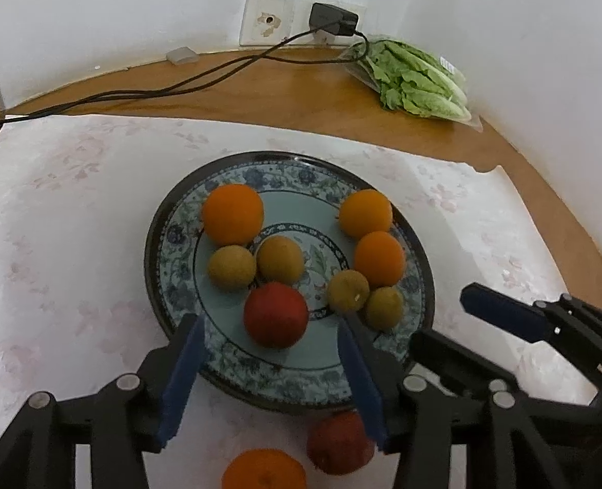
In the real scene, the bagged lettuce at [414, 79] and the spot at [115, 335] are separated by 45.6 cm, point to point.
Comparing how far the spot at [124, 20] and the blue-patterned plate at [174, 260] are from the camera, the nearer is the blue-patterned plate at [174, 260].
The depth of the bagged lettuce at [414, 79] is 38.4 cm.
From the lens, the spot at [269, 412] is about 14.0 cm away.
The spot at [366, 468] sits 13.4 cm from the camera.
